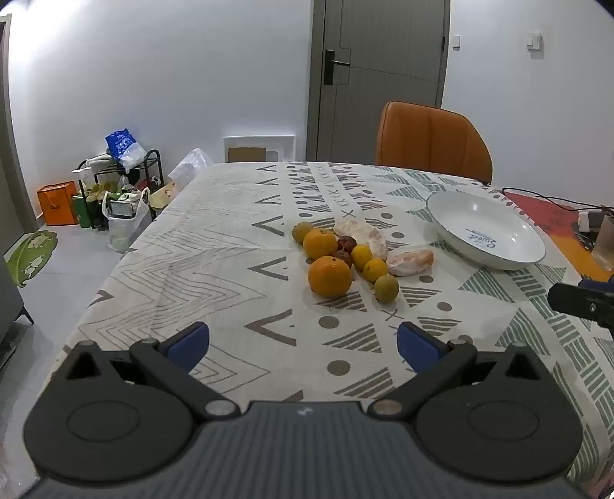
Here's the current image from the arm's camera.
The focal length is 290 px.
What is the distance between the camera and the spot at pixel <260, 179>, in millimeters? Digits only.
525
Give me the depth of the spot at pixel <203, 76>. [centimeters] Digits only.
143.5
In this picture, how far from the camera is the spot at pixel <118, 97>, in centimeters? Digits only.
141.4
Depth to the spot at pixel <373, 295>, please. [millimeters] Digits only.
285
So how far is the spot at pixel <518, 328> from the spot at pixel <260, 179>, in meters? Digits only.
0.481
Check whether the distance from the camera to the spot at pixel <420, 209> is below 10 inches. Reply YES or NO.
NO
